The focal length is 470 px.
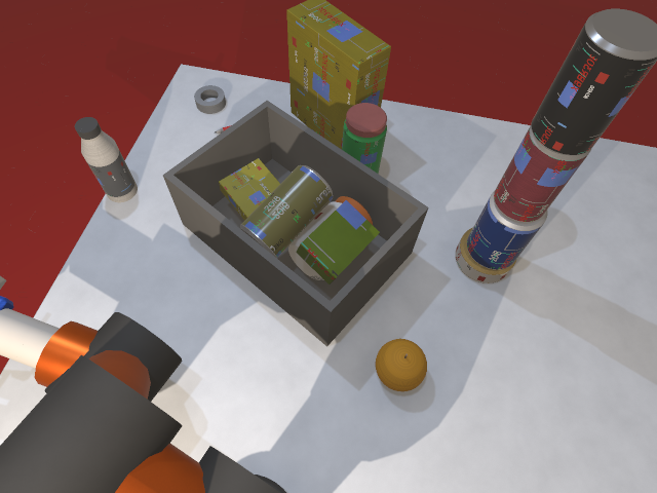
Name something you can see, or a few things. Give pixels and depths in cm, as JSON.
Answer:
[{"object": "box", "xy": [337, 241], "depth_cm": 60.4}, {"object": "can", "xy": [534, 180], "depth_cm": 52.0}]

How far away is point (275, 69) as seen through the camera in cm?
189.9

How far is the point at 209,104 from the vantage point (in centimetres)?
85.1

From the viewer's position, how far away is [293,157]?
0.759m

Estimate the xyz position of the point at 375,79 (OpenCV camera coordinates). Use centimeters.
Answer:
(6.9, -24.7, 69.6)

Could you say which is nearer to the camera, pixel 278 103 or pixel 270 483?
pixel 270 483

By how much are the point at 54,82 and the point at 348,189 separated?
164.0 cm

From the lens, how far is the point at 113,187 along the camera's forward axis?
0.722 meters

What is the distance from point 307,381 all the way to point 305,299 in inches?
4.81

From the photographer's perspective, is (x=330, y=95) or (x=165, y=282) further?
(x=330, y=95)

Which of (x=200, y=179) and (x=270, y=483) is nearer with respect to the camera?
(x=270, y=483)

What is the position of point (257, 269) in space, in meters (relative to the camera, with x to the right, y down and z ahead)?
(-0.095, 0.031, 0.627)

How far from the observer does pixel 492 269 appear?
26.62 inches

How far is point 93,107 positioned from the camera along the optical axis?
175.1cm

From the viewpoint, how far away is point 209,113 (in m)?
0.864

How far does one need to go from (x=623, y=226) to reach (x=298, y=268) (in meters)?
0.536

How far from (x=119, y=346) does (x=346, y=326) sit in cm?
29.8

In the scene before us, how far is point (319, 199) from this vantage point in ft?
2.052
